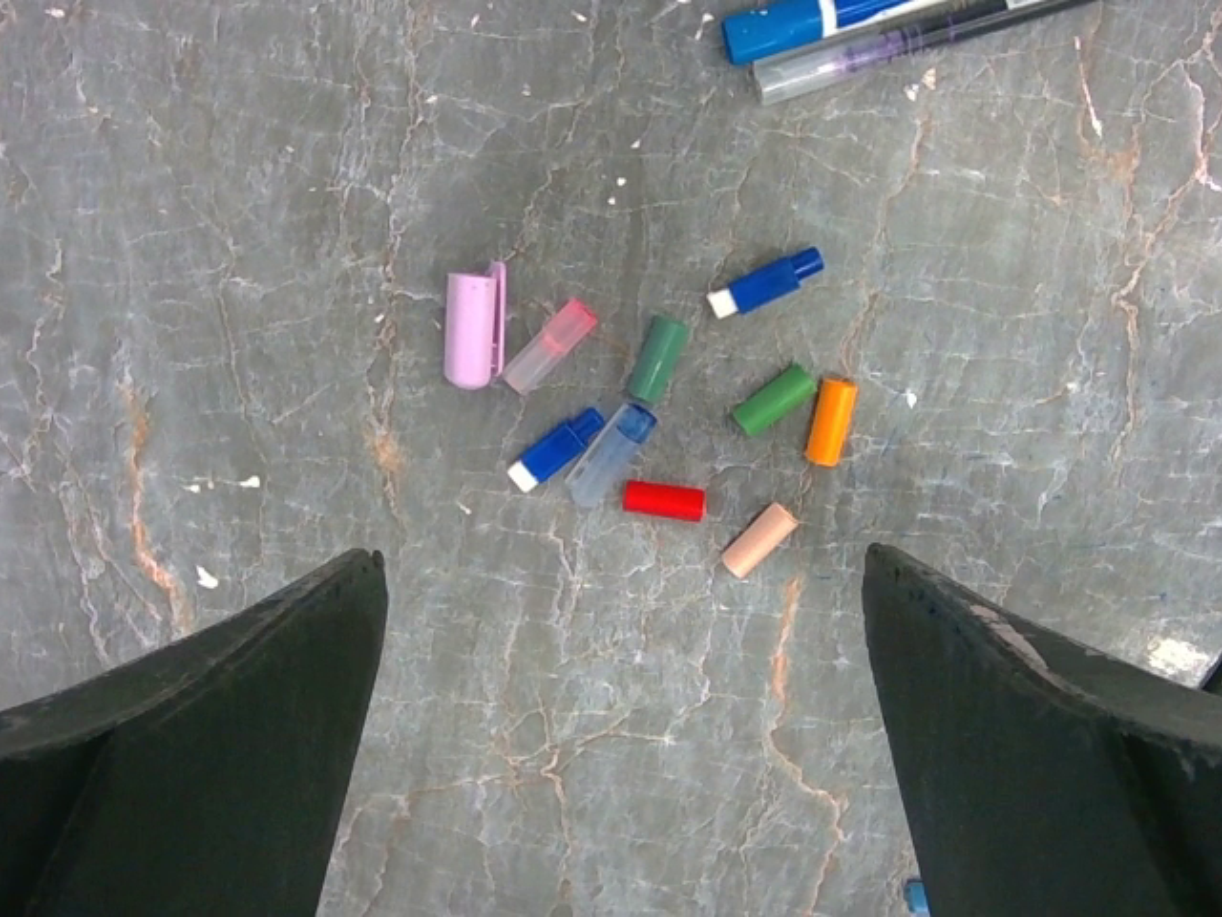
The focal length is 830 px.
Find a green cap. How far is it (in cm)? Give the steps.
Position in the image: (667, 335)
Opposite edges: (643, 400), (673, 319)
Size in pixels = sqrt((673 - 643)^2 + (400 - 319)^2) = 86 px
True size ≈ 3.1 cm
Depth = focal length * true size / size in pixels = 830 * 3.1 / 86 = 29.9 cm
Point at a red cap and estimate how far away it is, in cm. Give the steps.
Position in the image: (667, 501)
Opposite edges: (625, 493), (704, 507)
Size in pixels = sqrt((704 - 625)^2 + (507 - 493)^2) = 80 px
True size ≈ 3.0 cm
Depth = focal length * true size / size in pixels = 830 * 3.0 / 80 = 31.1 cm
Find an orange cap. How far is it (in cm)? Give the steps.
Position in the image: (835, 405)
Opposite edges: (820, 465), (842, 378)
Size in pixels = sqrt((842 - 820)^2 + (465 - 378)^2) = 90 px
True size ≈ 3.2 cm
Depth = focal length * true size / size in pixels = 830 * 3.2 / 90 = 29.5 cm
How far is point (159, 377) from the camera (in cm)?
31.7
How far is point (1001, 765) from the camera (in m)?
0.094
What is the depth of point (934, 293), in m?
0.296
